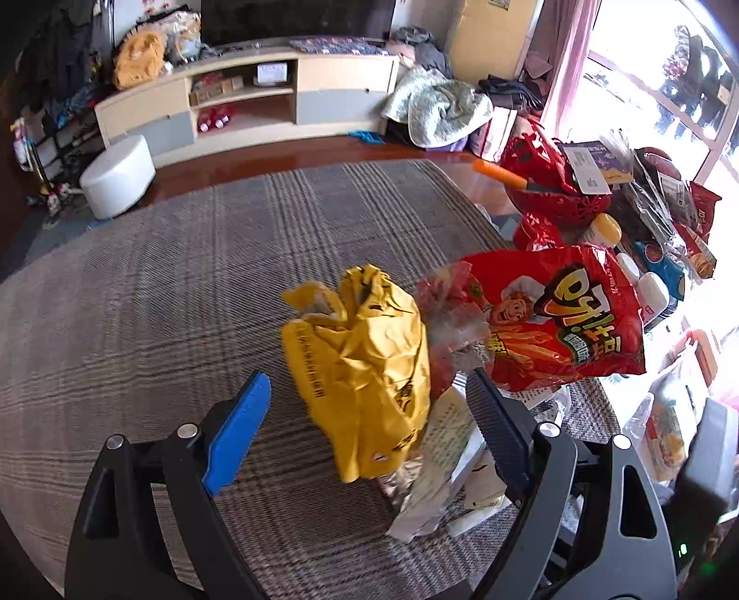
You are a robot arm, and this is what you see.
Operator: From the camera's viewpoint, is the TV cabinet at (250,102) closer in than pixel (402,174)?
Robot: no
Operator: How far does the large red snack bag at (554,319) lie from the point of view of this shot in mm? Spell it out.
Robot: one hundred ninety-five millimetres
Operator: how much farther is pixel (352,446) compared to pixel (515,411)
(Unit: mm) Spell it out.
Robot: forty-six millimetres
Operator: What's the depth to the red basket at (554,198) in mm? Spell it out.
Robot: three hundred twenty-seven millimetres
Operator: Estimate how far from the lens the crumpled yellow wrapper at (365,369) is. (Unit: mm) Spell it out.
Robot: one hundred nineteen millimetres
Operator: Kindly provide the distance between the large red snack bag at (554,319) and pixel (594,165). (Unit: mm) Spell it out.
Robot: three hundred fifty-eight millimetres
